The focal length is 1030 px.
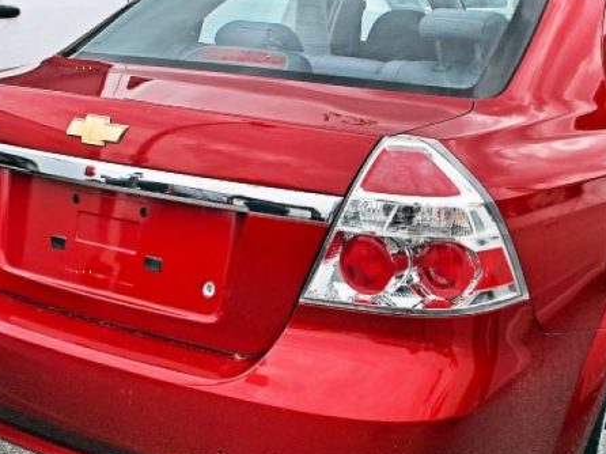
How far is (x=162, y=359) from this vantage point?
2.23m

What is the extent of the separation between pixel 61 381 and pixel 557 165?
48.0 inches

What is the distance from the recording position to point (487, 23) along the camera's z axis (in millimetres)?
2677

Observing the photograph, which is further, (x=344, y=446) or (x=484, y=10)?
(x=484, y=10)

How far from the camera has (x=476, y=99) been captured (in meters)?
2.39

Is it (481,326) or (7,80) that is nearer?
(481,326)

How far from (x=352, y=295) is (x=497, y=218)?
1.11 ft

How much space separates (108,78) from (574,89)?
1.17 m

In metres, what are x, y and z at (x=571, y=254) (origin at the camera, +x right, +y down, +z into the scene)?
(0.61, 0.06, 2.31)

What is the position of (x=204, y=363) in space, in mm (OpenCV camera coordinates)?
(-206, 287, 2183)

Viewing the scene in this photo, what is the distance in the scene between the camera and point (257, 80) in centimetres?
251

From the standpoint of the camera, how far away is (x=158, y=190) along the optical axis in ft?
7.18

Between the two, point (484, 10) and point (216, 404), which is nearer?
point (216, 404)

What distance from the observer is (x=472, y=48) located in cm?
261

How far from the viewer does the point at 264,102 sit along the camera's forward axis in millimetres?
2291

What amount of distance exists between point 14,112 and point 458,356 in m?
1.20

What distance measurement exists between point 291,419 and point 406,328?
29 cm

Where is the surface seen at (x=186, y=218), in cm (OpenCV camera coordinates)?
(-24, -2, 219)

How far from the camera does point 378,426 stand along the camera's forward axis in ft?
6.50

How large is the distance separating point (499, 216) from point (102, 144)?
87cm

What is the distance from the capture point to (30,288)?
2.47m
